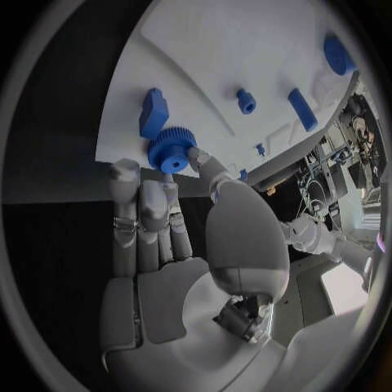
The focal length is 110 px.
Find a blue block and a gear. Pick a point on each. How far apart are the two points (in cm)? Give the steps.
Blue block: pixel (152, 111), depth ≈ 5.5 cm
Gear: pixel (171, 148), depth ≈ 11.6 cm
Difference across the image ≈ 0.2 cm
Depth difference = 11.6 − 5.5 = 6.1 cm
Straight-line distance = √(difference across the image² + depth difference²) = √(0.2² + 6.1²) = 6.1 cm
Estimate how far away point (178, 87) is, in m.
0.069
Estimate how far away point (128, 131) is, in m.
0.089
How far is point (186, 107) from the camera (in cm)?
8.8
